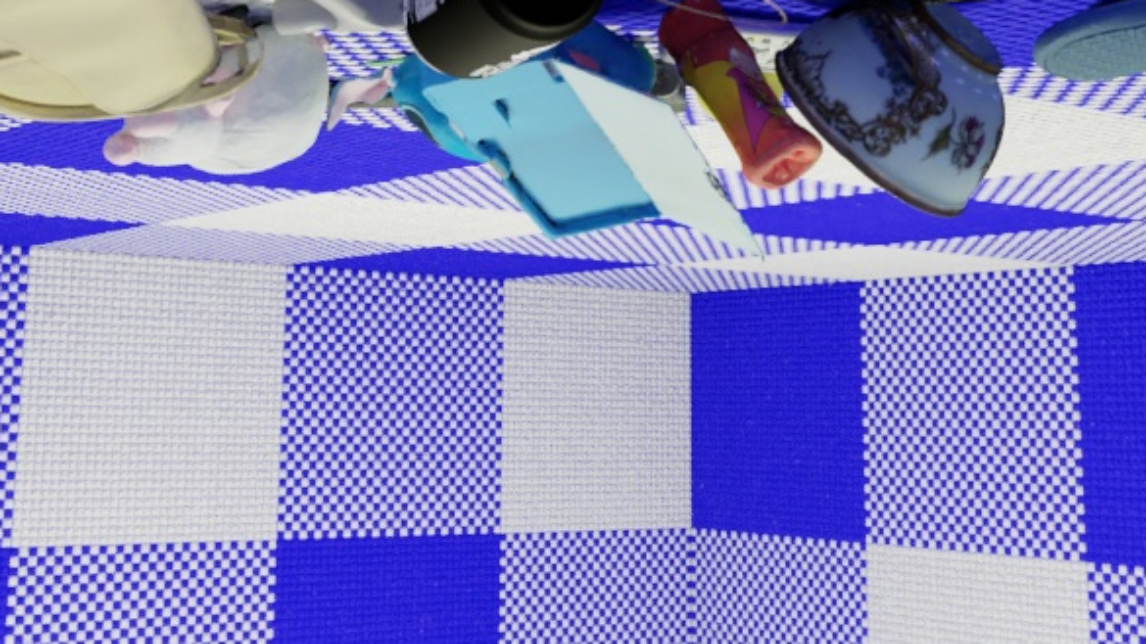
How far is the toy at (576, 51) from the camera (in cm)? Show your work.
Edges: (333, 127), (676, 71)
Physical span ≈ 24.1 cm
Span in pixels = √((676 − 333)² + (127 − 71)²) = 348 px
Focal length ≈ 1800 px
Depth = focal length × physical span ÷ span in pixels = 1800 × 24.1 ÷ 348 = 124.7 cm
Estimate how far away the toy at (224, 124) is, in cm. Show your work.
Edges: (125, 165), (314, 35)
Physical span ≈ 16.2 cm
Span in pixels = √((314 − 125)² + (165 − 35)²) = 229 px
Depth = focal length × physical span ÷ span in pixels = 1800 × 16.2 ÷ 229 = 127.3 cm
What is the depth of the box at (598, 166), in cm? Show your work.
Edges: (396, 69), (760, 252)
Physical span ≈ 26.8 cm
Span in pixels = √((760 − 396)² + (252 − 69)²) = 407 px
Depth = focal length × physical span ÷ span in pixels = 1800 × 26.8 ÷ 407 = 118.5 cm
